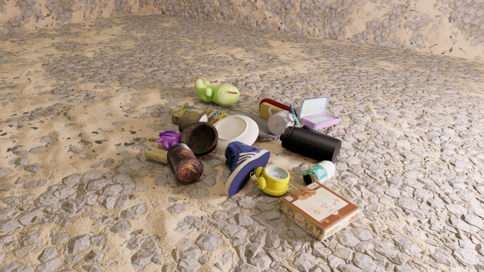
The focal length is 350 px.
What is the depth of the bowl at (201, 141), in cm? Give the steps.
Opposite edges: (180, 139), (218, 139)
Physical size: about 12.3 cm
Apparent size = 218 - 180 = 38 px
Depth = focal length * physical size / apparent size = 350 * 12.3 / 38 = 113.3 cm
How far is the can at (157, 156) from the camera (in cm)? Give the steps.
Opposite edges: (144, 152), (167, 158)
Physical size: about 7.3 cm
Apparent size = sqrt((167 - 144)^2 + (158 - 152)^2) = 24 px
Depth = focal length * physical size / apparent size = 350 * 7.3 / 24 = 106.5 cm
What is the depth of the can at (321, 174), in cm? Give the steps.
Opposite edges: (304, 182), (334, 165)
Physical size: about 10.1 cm
Apparent size = sqrt((334 - 304)^2 + (182 - 165)^2) = 34 px
Depth = focal length * physical size / apparent size = 350 * 10.1 / 34 = 104.0 cm
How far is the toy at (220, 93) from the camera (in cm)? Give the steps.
Opposite edges: (194, 85), (240, 95)
Physical size: about 20.2 cm
Apparent size = sqrt((240 - 194)^2 + (95 - 85)^2) = 47 px
Depth = focal length * physical size / apparent size = 350 * 20.2 / 47 = 150.4 cm
